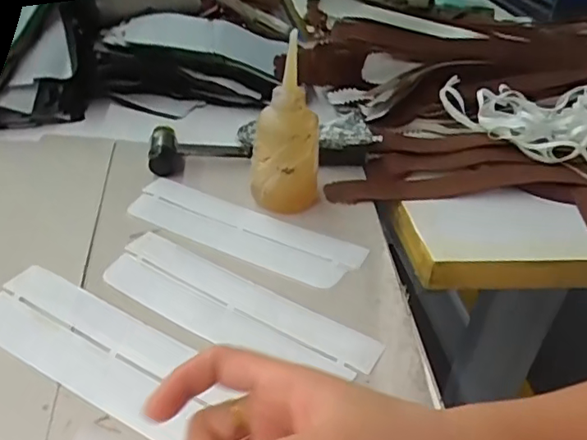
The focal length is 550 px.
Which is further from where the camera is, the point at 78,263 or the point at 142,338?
the point at 78,263

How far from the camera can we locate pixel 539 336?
1.162 metres

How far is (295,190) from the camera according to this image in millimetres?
530

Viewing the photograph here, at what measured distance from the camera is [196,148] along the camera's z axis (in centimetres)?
60.2

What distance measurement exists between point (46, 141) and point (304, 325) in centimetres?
36.2

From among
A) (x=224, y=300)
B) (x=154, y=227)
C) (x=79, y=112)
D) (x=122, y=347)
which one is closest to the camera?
(x=122, y=347)

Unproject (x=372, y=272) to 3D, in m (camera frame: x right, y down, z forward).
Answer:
(0.068, 0.045, 0.476)

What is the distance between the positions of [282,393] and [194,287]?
216mm

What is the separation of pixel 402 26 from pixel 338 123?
26.7 cm

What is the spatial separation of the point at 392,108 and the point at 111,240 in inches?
15.05

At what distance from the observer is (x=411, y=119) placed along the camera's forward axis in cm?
69.9

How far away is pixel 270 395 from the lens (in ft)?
0.789

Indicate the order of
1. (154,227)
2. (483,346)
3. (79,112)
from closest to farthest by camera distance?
(154,227)
(79,112)
(483,346)

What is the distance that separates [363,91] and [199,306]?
43.3cm

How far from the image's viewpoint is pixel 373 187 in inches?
22.82

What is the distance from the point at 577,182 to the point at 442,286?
0.229m

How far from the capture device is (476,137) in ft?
2.231

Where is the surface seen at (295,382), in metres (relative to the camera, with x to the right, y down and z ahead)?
(0.001, 0.071, 0.240)

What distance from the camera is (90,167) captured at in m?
0.545

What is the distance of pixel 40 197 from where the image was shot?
0.499 m

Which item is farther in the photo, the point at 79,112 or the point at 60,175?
the point at 79,112

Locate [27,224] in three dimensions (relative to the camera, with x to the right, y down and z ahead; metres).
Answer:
(-0.228, 0.004, 0.471)
